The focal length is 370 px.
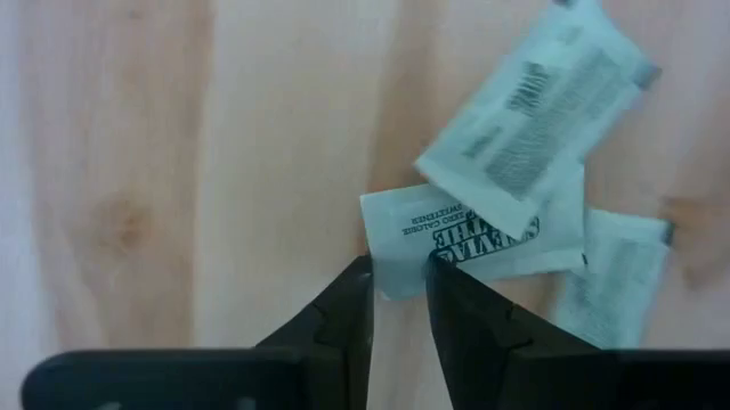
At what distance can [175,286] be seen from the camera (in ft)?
0.350

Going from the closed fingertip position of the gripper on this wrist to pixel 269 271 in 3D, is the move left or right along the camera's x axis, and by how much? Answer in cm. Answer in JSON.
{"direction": "left", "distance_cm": 3.9}

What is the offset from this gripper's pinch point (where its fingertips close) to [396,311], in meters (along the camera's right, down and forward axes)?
(-0.001, 0.013, 0.006)

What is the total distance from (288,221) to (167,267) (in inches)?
1.47

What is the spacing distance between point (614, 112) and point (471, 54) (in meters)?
0.044

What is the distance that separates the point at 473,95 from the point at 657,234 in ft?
0.244

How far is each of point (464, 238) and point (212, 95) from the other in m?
0.076

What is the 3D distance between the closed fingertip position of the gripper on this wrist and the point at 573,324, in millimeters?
57

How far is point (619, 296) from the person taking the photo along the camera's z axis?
0.114 metres

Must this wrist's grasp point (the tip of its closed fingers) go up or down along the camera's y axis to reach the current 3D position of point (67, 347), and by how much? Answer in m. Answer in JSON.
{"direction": "down", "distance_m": 0.023}

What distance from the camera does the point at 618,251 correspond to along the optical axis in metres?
0.110

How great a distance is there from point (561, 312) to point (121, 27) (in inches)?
5.63

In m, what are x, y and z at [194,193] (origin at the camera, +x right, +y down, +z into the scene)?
(-0.047, -0.004, 0.099)

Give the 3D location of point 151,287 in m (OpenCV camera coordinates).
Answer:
(-0.063, 0.023, 0.106)

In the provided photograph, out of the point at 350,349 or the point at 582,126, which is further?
the point at 582,126

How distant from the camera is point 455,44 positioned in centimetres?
9.4

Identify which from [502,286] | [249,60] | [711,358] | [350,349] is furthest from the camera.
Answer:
[502,286]

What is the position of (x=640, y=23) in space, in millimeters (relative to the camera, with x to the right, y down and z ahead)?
(71, -49, 96)

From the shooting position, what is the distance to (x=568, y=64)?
0.308 ft

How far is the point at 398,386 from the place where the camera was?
12.4 cm

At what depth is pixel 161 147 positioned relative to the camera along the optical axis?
0.095 m

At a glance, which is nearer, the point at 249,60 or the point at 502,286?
the point at 249,60

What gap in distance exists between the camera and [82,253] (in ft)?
0.333

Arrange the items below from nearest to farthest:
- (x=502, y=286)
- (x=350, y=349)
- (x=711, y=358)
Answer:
(x=711, y=358)
(x=350, y=349)
(x=502, y=286)

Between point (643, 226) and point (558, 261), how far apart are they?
0.031m

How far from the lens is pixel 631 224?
0.364 feet

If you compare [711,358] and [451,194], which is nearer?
[711,358]
